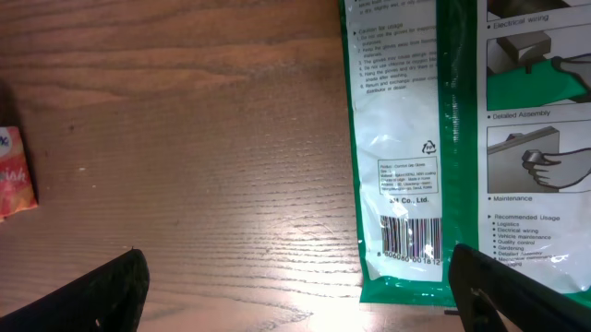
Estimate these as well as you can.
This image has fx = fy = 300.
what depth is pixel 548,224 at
~0.166 metres
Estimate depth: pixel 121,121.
~0.237 metres
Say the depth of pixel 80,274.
~0.275 metres
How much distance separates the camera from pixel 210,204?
~0.233 metres
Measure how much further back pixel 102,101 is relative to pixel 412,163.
~0.056 metres
